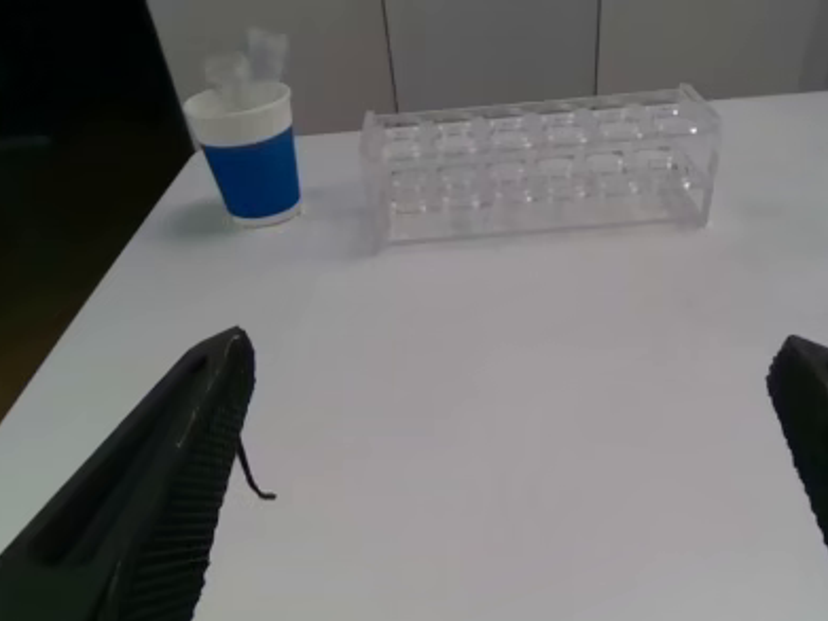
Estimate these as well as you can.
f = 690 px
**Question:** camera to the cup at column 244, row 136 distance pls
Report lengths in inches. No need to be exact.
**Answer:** 19 in

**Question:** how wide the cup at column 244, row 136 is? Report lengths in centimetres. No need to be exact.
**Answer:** 6 cm

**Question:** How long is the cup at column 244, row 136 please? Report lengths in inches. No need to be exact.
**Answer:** 3 in

